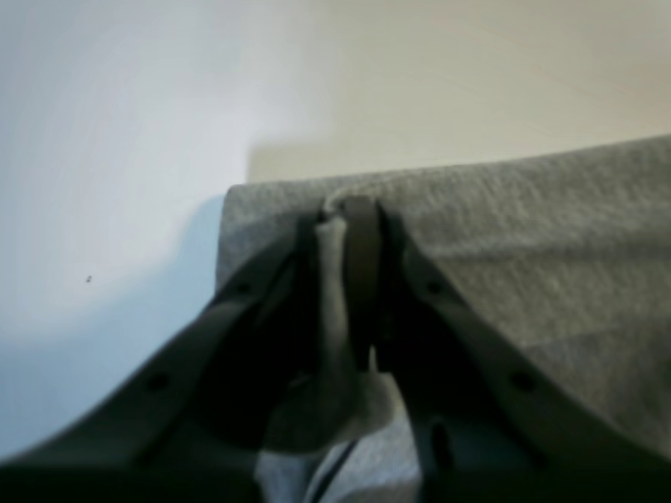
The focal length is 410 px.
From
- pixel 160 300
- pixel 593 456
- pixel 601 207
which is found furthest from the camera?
pixel 160 300

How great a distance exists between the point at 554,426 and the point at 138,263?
6.36 inches

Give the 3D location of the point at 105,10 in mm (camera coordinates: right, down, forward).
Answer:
(-102, -107, 182)

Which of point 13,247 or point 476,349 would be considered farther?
point 13,247

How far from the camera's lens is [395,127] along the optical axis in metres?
0.15

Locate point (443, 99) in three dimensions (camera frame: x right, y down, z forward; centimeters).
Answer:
(4.1, -5.8, 15.3)

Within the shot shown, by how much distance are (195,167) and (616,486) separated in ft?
0.54

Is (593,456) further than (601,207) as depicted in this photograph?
No

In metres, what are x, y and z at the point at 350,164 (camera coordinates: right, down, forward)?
(0.006, -0.034, 0.157)

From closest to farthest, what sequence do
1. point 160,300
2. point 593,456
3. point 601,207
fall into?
point 593,456, point 601,207, point 160,300

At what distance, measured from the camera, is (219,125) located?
16.8 cm

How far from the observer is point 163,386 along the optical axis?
62mm

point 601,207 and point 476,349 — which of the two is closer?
point 476,349

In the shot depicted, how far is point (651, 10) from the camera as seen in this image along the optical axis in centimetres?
14.3

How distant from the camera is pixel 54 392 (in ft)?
0.56

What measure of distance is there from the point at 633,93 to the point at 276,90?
0.13 m

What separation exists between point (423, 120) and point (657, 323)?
0.345ft

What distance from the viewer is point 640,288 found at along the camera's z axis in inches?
5.06

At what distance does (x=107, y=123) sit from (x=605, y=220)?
19.7 centimetres

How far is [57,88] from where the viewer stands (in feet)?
0.60

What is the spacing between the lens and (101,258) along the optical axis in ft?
0.57

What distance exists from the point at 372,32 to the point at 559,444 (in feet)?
0.51

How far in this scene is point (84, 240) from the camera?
0.17 metres
